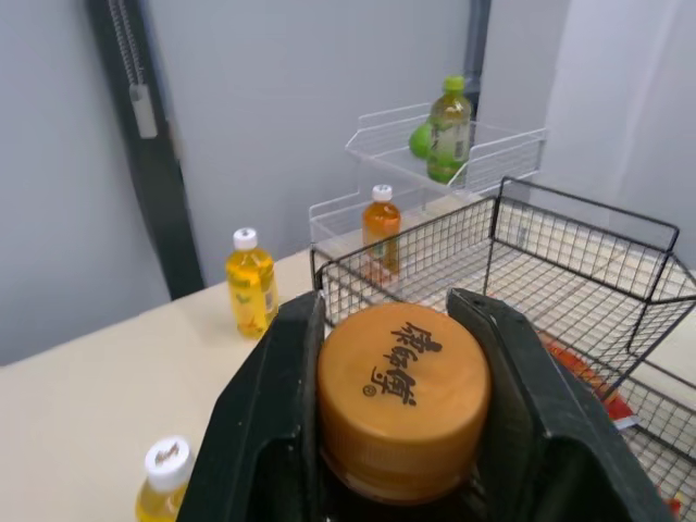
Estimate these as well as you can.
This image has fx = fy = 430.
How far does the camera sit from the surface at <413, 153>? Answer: 76.0 centimeters
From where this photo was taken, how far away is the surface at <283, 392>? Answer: 6.1 centimeters
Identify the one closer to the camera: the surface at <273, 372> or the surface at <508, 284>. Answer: the surface at <273, 372>
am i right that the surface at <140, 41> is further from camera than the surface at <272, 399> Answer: yep
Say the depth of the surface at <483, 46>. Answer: 106.0 centimeters
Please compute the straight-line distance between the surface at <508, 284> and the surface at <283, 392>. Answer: 66.5 centimeters
